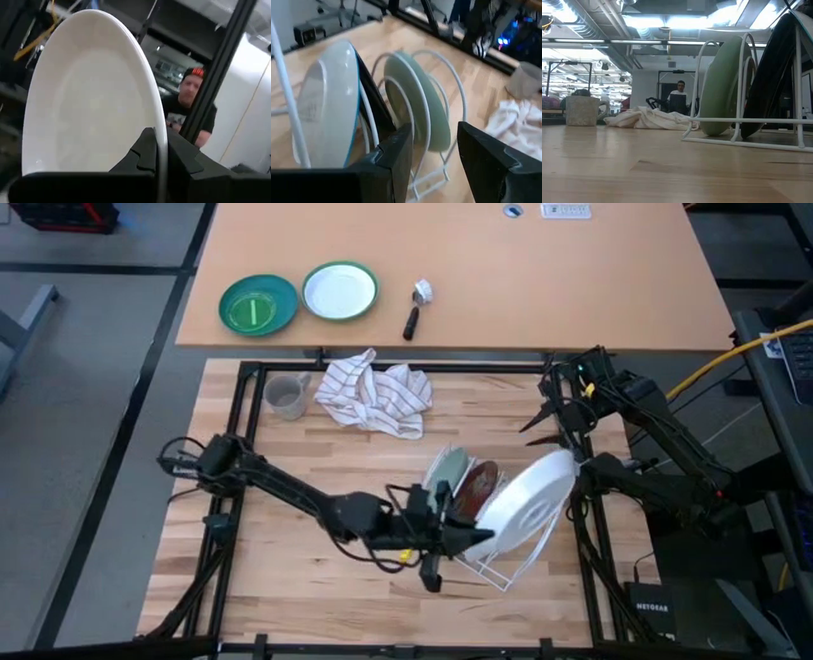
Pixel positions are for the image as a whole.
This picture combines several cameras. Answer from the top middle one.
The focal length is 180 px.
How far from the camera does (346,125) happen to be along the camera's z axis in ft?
0.552

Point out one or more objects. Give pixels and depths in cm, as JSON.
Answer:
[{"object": "white plate", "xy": [331, 107], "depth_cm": 17.3}]

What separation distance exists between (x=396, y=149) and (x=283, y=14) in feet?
8.856

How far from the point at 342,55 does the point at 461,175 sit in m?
0.319

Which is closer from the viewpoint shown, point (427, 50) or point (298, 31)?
point (298, 31)

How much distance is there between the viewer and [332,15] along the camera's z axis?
216.1cm

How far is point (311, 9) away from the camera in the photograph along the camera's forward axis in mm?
2394

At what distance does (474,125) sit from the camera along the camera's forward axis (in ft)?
1.565

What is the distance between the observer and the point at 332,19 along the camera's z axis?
7.165 feet

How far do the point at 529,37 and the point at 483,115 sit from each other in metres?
2.836

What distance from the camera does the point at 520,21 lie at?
8.723 ft

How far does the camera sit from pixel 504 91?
2.106ft

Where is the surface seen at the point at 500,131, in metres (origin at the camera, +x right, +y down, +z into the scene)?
(0.222, 0.072, 0.424)

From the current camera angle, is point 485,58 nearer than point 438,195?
No

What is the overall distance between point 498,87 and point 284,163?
0.652 m

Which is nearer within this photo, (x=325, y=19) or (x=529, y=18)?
(x=325, y=19)

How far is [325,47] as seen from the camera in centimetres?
54.0

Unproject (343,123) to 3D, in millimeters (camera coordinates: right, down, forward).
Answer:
(-57, 20, 169)
